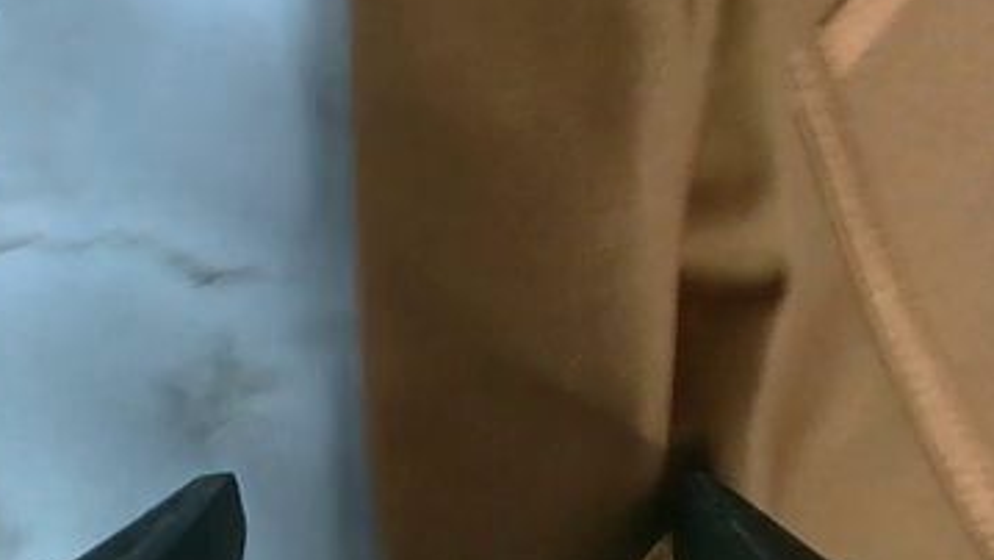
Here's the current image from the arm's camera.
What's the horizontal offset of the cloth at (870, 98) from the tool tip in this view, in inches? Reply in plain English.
To be in line with the cloth at (870, 98), the fingertips should slide 2.4 in right.

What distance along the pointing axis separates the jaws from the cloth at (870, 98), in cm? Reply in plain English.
In the gripper's forward direction, the gap from the tips to the cloth at (870, 98) measures 5.2 cm.

